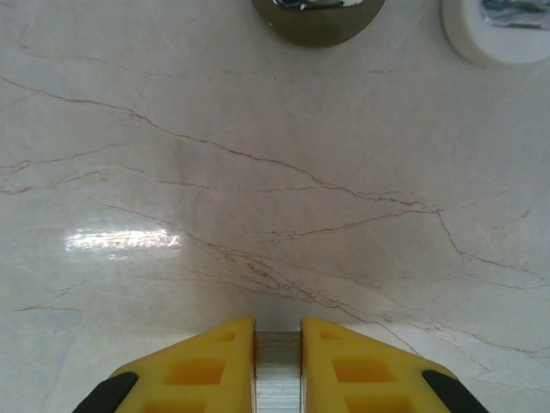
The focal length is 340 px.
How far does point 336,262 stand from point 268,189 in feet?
0.091

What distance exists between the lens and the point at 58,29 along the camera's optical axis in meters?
0.069

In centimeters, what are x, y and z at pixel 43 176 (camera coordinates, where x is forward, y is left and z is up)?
(8.0, 5.5, 0.7)

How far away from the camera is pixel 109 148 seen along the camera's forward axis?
78 millimetres

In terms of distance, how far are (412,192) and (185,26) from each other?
6.5 centimetres

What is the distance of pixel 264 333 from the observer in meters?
0.087

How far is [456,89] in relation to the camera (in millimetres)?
77

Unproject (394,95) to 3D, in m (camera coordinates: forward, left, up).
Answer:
(0.077, -0.027, 0.025)

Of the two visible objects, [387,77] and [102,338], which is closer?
[387,77]

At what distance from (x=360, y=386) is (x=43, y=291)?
0.085 meters

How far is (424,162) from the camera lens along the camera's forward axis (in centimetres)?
8.3

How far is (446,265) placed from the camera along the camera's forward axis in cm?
9.4

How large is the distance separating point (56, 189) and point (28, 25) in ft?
0.116

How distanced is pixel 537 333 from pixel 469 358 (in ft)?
0.070

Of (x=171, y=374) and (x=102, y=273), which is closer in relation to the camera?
(x=171, y=374)

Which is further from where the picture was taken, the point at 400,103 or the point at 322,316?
the point at 322,316

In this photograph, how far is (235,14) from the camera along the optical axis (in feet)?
0.228

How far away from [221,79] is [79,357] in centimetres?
9.1

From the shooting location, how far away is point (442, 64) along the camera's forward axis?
0.075 m

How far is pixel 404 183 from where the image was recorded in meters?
0.085

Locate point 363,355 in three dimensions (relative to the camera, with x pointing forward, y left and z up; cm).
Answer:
(7.0, -1.8, -3.1)
